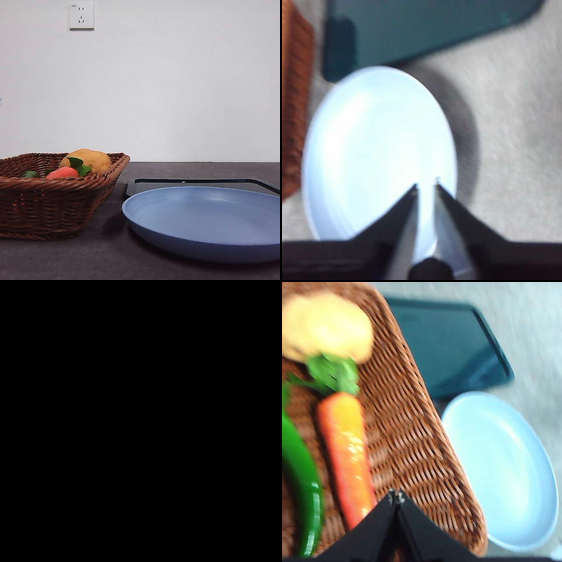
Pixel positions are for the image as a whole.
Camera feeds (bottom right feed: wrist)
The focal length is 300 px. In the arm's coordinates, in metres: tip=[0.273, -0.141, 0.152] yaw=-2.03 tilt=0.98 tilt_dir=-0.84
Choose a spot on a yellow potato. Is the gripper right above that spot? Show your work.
Yellow potato: at (322, 325)
Where the gripper would land: (320, 546)
Offset right in the picture: about -0.033 m
Offset up in the picture: about 0.166 m
Picture right, in the arm's axes = (cos(yaw), sin(yaw)) = (cos(-2.03), sin(-2.03)) = (-0.443, -0.896)
Picture up, in the arm's axes = (-sin(yaw), cos(yaw)) = (0.896, -0.443)
Move = offset right * picture right + offset up * picture up = -0.033 * (-0.443, -0.896) + 0.166 * (0.896, -0.443) = (0.163, -0.044) m
New position = tip + move = (0.273, -0.141) + (0.163, -0.044) = (0.436, -0.185) m
Length of the move = sqrt(0.163^2 + (-0.044)^2) = 0.169 m
Lined up (within 0.02 m)? 0.169 >= 0.02, so no
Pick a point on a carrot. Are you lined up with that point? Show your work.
Carrot: at (346, 455)
Where the gripper would land: (320, 546)
Offset right in the picture: about 0.009 m
Offset up in the picture: about 0.069 m
Picture right, in the arm's axes = (cos(yaw), sin(yaw)) = (cos(-2.03), sin(-2.03)) = (-0.443, -0.896)
Picture up, in the arm's axes = (-sin(yaw), cos(yaw)) = (0.896, -0.443)
Move = offset right * picture right + offset up * picture up = 0.009 * (-0.443, -0.896) + 0.069 * (0.896, -0.443) = (0.058, -0.039) m
New position = tip + move = (0.273, -0.141) + (0.058, -0.039) = (0.331, -0.180) m
Length of the move = sqrt(0.058^2 + (-0.039)^2) = 0.070 m
Lined up (within 0.02 m)? 0.070 >= 0.02, so no
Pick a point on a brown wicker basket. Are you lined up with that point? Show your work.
Brown wicker basket: at (424, 447)
Where the gripper would land: (320, 546)
Offset right in the picture: about 0.082 m
Offset up in the picture: about 0.093 m
Picture right, in the arm's axes = (cos(yaw), sin(yaw)) = (cos(-2.03), sin(-2.03)) = (-0.443, -0.896)
Picture up, in the arm's axes = (-sin(yaw), cos(yaw)) = (0.896, -0.443)
Move = offset right * picture right + offset up * picture up = 0.082 * (-0.443, -0.896) + 0.093 * (0.896, -0.443) = (0.047, -0.115) m
New position = tip + move = (0.273, -0.141) + (0.047, -0.115) = (0.320, -0.256) m
Length of the move = sqrt(0.047^2 + (-0.115)^2) = 0.124 m
Lined up (within 0.02 m)? 0.124 >= 0.02, so no
